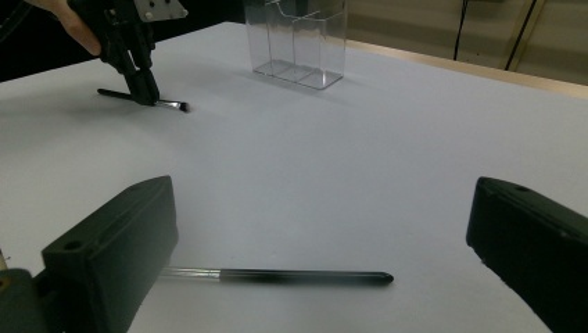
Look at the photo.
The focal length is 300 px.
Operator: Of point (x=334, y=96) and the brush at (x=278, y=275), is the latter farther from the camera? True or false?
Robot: False.
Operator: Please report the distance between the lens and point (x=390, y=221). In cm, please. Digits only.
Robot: 21.6
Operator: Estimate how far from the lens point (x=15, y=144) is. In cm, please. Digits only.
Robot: 32.0
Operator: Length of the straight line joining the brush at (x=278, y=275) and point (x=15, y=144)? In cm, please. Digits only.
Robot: 33.1
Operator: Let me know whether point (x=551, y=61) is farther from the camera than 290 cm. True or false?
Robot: False.
